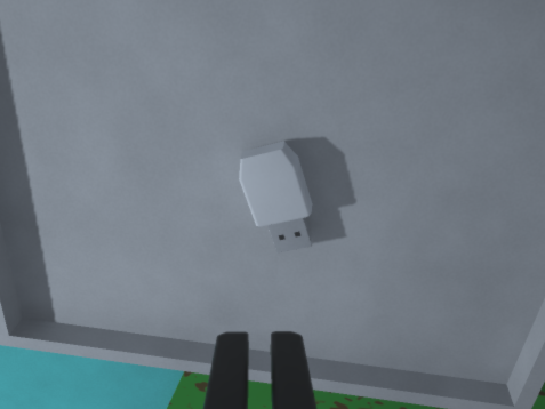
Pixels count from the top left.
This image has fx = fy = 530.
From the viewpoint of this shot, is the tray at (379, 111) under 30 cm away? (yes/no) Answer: yes
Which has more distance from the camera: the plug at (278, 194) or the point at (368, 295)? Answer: I'd go with the point at (368, 295).
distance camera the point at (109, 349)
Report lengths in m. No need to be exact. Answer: Approximately 0.20 m.
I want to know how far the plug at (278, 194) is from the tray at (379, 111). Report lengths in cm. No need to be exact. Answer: approx 4 cm
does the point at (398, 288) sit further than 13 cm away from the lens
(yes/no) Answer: yes
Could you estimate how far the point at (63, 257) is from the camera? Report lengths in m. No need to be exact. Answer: I'd say 0.19 m.
